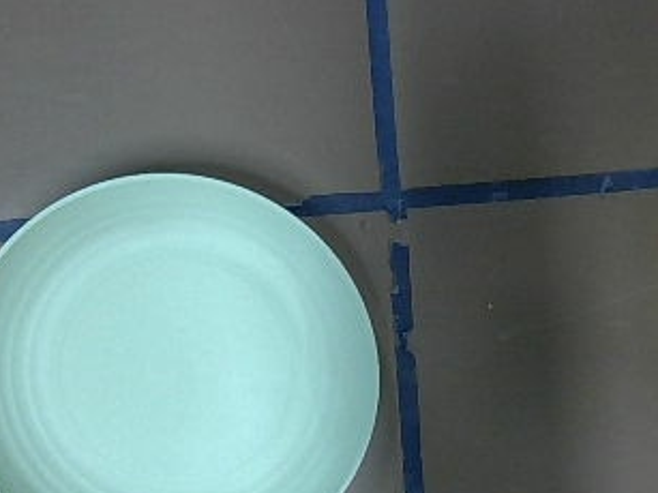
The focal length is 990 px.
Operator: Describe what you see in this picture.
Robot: An empty pale green round plate sits on a dark grey surface marked with crossing strips of worn blue tape.
Operator: Where along the depth axis is the surface at x=496, y=423, counting from the camera, in millimetres? A rough figure will do.
Robot: 505 mm
Operator: The surface at x=416, y=318 to the surface at x=307, y=410, how far, in millimetres? A rough figure will do.
Robot: 72 mm
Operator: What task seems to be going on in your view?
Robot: Unclear; perhaps handling a dish
Operator: Quick sanity check: the surface at x=339, y=382 more than 300 mm out from the camera? (Y/N)
Robot: Y
Operator: In the actual world, the empty pale green plate at x=168, y=374 is how far from the surface at x=279, y=324, in millimetres? A rough figure will do.
Robot: 61 mm
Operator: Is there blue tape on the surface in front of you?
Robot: Yes, strips of blue tape cross the surface.
